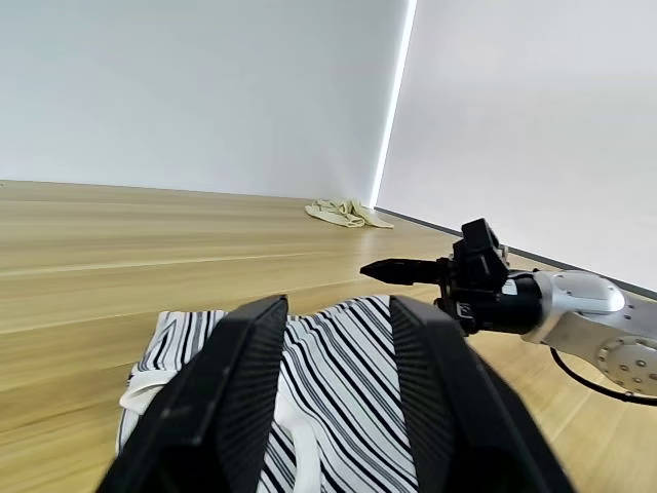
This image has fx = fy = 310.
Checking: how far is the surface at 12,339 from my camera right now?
Around 0.247 meters

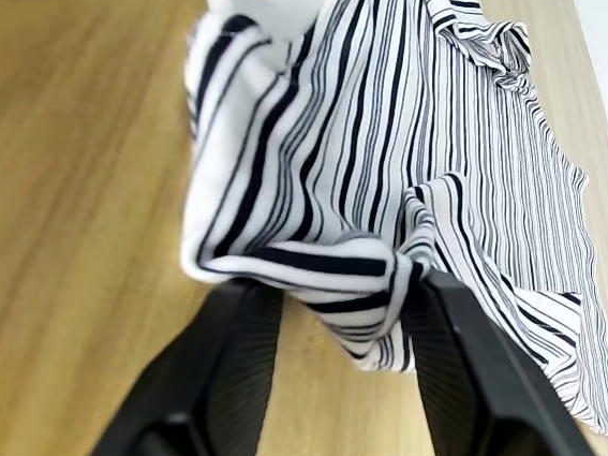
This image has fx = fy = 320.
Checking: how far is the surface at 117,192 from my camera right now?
Around 0.098 meters

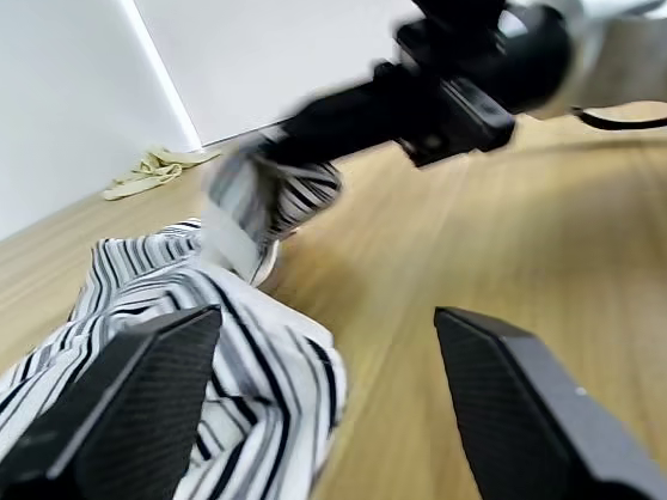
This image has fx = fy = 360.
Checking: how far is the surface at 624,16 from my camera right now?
Around 0.213 meters

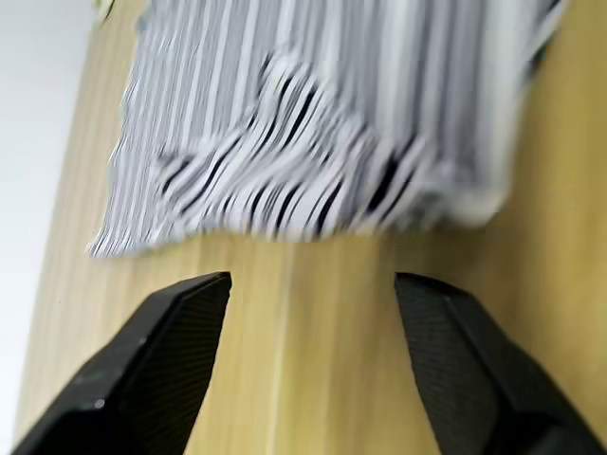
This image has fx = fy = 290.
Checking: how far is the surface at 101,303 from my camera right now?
Around 0.311 meters

